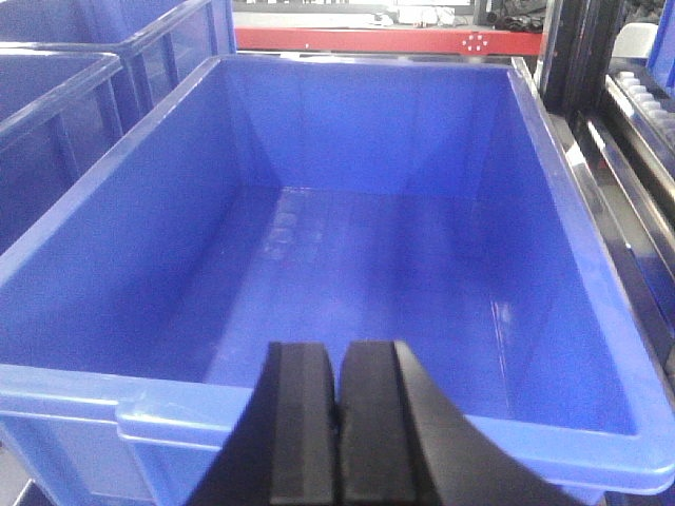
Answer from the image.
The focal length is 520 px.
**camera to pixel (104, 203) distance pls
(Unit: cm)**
38.7 cm.

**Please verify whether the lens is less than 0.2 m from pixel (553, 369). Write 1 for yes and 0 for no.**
0

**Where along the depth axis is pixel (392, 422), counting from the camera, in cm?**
9.4 cm.

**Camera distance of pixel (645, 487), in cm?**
21.4 cm.

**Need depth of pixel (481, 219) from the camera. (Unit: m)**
0.617 m.

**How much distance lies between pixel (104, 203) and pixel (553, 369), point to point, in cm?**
33.1 cm.

